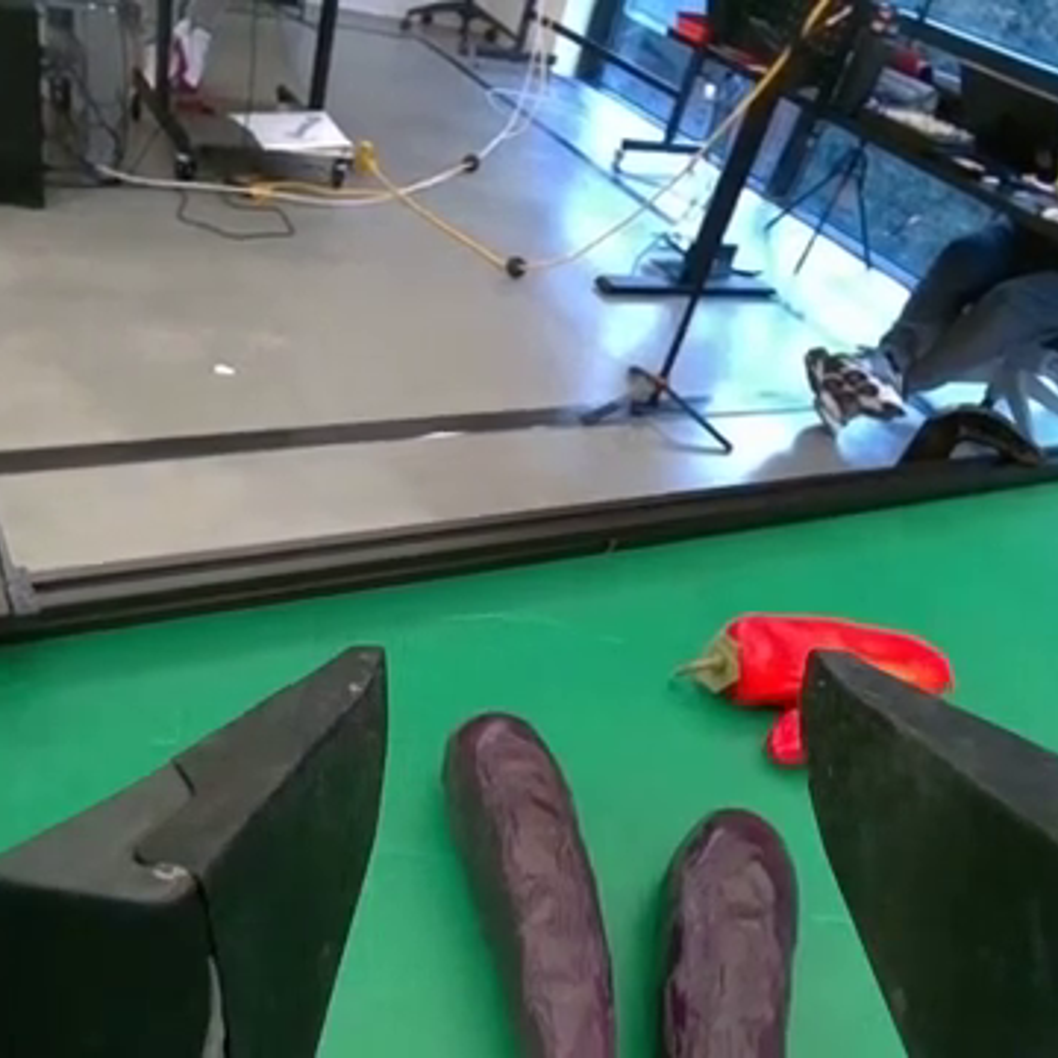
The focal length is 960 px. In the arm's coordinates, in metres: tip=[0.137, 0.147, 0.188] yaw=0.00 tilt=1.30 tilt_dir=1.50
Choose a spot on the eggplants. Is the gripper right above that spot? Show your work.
Eggplants: at (521, 818)
Spot straight below the gripper: below the image
Gap right in the image: about 0.043 m
Gap up in the image: about 0.111 m
Image right, in the arm's axes = (cos(yaw), sin(yaw)) = (cos(0.00), sin(0.00)) = (1.000, 0.000)
Image up, in the arm's axes = (-sin(yaw), cos(yaw)) = (0.000, 1.000)
Move = gap right * image right + gap up * image up = 0.043 * (1.000, 0.000) + 0.111 * (0.000, 1.000) = (0.043, 0.111) m
New position = tip + move = (0.137, 0.147) + (0.043, 0.111) = (0.180, 0.258) m
Length of the move = sqrt(0.043^2 + 0.111^2) = 0.119 m
Lined up (within 0.02 m)? 0.119 >= 0.02, so no
